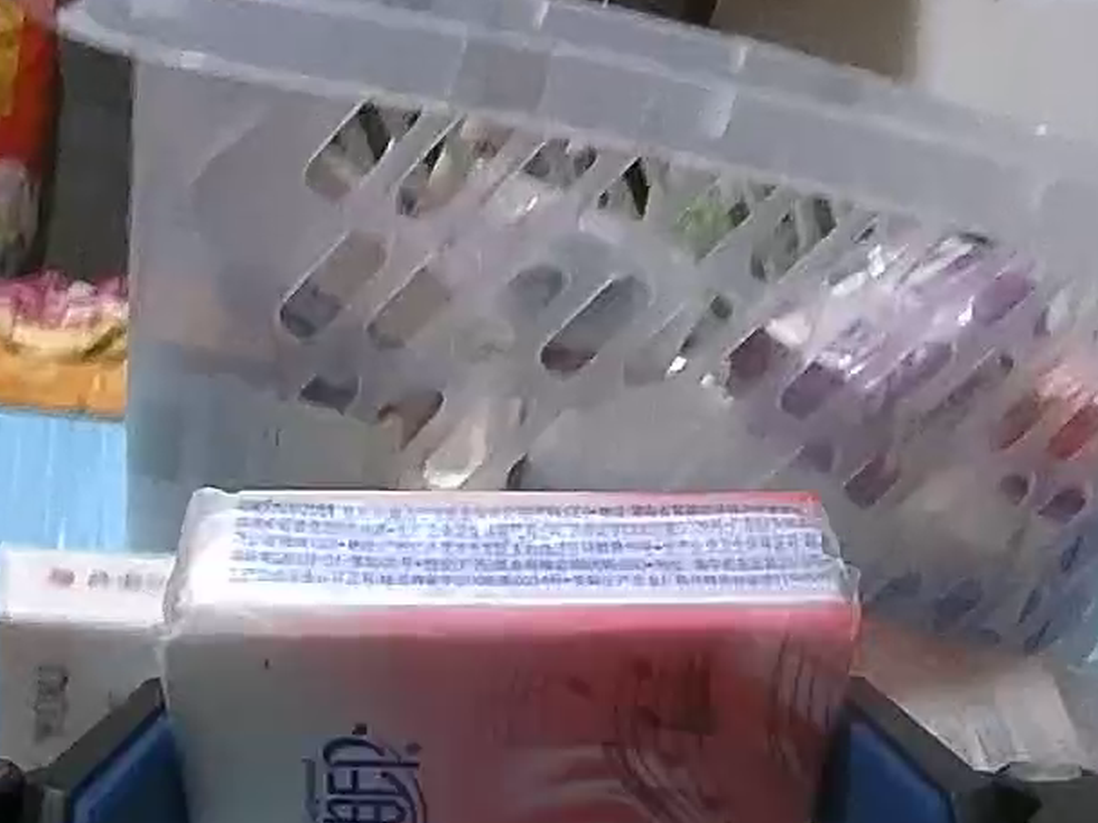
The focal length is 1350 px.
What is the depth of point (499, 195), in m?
0.234
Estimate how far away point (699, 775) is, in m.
0.131
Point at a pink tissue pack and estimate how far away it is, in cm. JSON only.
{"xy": [448, 717], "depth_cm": 12.8}
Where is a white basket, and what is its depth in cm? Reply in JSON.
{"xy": [448, 230], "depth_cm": 23.7}
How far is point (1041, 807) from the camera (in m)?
0.096
